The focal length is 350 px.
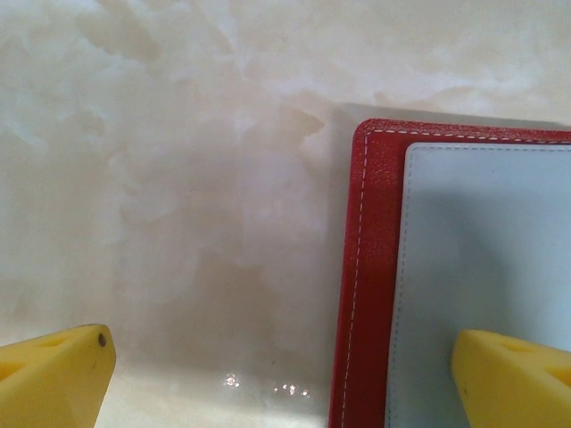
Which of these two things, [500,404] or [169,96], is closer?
[500,404]

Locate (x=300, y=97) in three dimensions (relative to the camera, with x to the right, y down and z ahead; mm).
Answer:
(6, -35, 103)

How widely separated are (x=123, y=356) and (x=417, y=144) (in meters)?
0.110

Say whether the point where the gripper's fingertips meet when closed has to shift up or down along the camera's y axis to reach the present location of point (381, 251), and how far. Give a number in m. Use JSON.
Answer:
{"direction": "up", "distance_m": 0.025}

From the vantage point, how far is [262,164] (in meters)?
0.105

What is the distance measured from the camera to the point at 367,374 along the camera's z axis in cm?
9.5

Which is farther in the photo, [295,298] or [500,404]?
[295,298]

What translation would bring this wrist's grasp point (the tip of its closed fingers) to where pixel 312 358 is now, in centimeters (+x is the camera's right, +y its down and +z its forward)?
(0.9, 0.8, 1.1)

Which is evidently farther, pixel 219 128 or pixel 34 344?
pixel 219 128

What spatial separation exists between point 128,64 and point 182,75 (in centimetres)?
1.8

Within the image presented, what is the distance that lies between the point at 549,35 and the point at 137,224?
0.424 feet

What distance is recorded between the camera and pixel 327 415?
105 millimetres

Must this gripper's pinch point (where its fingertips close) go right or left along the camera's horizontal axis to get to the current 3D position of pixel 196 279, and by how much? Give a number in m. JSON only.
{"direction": "left", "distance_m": 0.026}

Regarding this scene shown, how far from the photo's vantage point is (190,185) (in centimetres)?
10.8

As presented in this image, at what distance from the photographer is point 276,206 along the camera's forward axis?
0.105 meters

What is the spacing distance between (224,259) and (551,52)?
10.8cm

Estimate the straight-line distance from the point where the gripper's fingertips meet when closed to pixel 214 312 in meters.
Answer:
0.026

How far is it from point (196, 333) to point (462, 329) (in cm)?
7.6

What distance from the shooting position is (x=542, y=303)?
88 millimetres

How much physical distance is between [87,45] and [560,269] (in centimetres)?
15.1

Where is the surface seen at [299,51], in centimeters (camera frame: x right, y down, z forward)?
(0.6, -4.9, 10.2)

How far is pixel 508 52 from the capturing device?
3.73 inches

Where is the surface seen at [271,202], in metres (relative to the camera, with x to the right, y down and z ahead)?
(-0.002, -0.004, 0.105)

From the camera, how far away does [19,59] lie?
115 millimetres

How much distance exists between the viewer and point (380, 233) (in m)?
0.094
